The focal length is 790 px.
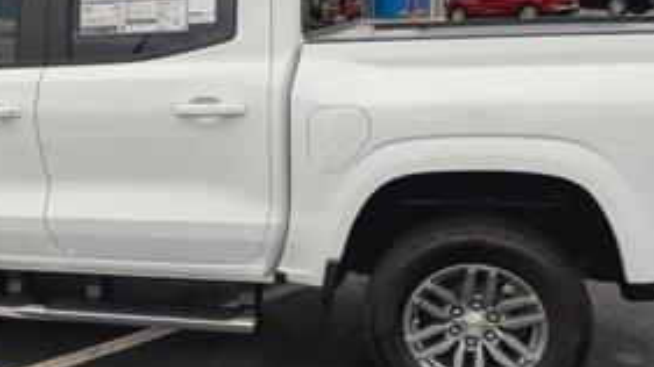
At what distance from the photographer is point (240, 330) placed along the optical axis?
3167mm

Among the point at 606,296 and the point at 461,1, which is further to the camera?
the point at 461,1

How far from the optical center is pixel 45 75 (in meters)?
3.21

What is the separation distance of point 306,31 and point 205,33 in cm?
40

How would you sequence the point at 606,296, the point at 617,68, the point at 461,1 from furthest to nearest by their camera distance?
the point at 461,1 > the point at 606,296 > the point at 617,68

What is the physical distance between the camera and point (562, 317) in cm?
298

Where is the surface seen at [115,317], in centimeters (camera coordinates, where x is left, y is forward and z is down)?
(89, 326, 56)

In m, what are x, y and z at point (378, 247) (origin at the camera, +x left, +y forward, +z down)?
(-0.21, 3.40, 0.28)

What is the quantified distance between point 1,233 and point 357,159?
1.61m

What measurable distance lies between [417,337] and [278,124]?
102 centimetres

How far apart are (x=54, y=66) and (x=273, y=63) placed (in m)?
0.93

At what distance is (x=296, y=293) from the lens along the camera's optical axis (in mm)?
4593

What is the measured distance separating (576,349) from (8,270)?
2421mm

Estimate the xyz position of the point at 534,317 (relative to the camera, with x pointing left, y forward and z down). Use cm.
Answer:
(-78, 306, 51)

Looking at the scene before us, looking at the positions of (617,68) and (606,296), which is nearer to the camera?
(617,68)

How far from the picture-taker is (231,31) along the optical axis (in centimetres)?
310

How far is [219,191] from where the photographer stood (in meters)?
3.14

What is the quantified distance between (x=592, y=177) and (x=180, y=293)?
251cm

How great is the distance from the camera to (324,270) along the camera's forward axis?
3097 mm

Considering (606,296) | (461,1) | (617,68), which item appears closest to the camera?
(617,68)

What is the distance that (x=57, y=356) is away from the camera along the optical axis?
12.4 feet

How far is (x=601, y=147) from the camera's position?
9.15 feet
